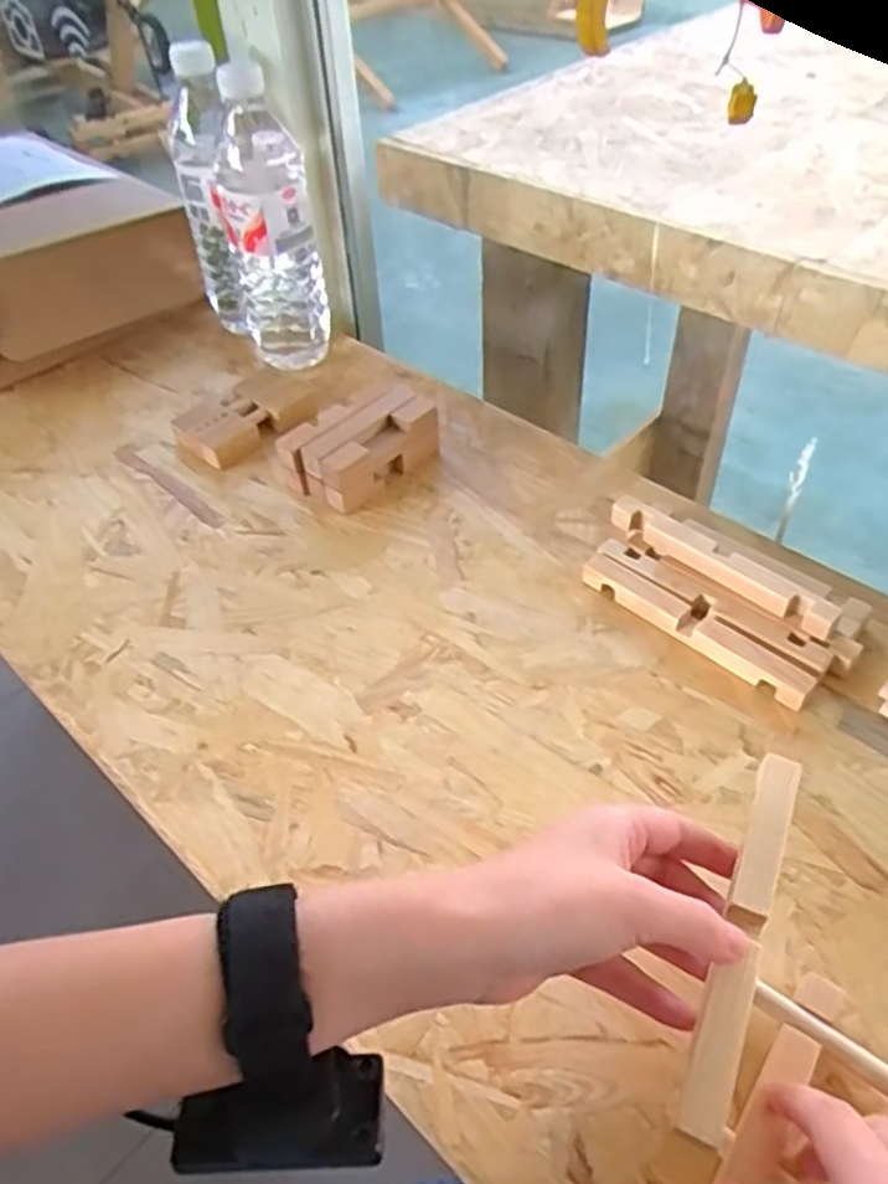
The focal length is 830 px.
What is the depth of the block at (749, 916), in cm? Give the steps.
Edges: (777, 755), (696, 1142)
True size ≈ 15.2 cm
Size in the image = √((777 − 696)² + (1142 − 755)²) = 395 px
Distance = focal length × true size / size in the image = 830 × 15.2 / 395 = 31.9 cm
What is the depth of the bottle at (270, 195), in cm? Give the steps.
Edges: (237, 57), (293, 371)
True size ≈ 25.7 cm
Size in the image = √((293 − 237)² + (371 − 57)²) = 319 px
Distance = focal length × true size / size in the image = 830 × 25.7 / 319 = 66.9 cm
